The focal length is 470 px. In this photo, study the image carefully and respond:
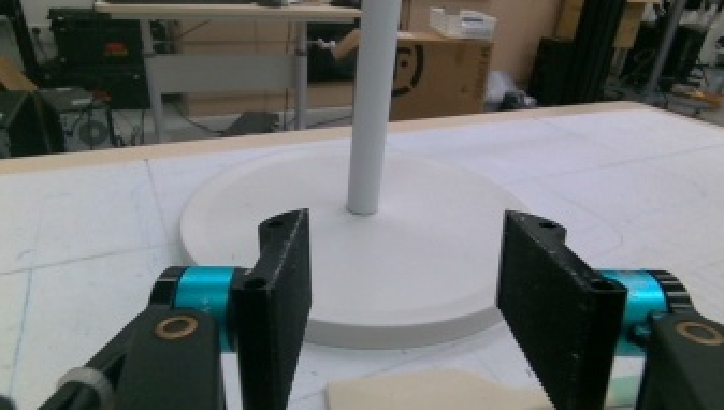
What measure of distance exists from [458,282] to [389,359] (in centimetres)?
5.6

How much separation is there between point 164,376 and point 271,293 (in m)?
0.021

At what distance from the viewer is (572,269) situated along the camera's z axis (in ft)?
0.252

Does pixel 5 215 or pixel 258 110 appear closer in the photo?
pixel 5 215

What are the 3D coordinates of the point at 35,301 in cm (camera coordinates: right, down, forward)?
(-14.7, 4.4, 20.7)

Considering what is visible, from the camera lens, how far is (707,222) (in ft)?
1.047

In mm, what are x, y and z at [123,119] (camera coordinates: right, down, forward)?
(-1215, -436, 2387)

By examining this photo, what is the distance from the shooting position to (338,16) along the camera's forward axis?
1.452 m

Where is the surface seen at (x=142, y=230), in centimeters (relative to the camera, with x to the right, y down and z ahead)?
(-12.5, 1.5, 26.5)

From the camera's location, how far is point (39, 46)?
8.042 ft

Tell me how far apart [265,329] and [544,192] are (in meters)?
0.314

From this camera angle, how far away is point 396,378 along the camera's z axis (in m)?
0.180

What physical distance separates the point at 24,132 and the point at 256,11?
0.754 meters

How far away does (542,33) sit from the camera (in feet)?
10.033

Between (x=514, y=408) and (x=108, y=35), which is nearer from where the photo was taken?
(x=514, y=408)

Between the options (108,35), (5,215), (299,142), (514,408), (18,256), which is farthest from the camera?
(108,35)

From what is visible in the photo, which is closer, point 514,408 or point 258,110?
point 514,408

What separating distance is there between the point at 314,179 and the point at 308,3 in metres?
1.465

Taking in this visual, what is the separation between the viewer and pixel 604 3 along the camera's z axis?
120.7 centimetres

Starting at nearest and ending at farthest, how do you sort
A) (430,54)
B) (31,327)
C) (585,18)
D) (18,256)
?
(31,327)
(18,256)
(585,18)
(430,54)

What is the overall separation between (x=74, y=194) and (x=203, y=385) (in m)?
0.298

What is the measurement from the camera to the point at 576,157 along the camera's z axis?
41.8cm

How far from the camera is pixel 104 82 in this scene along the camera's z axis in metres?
2.459
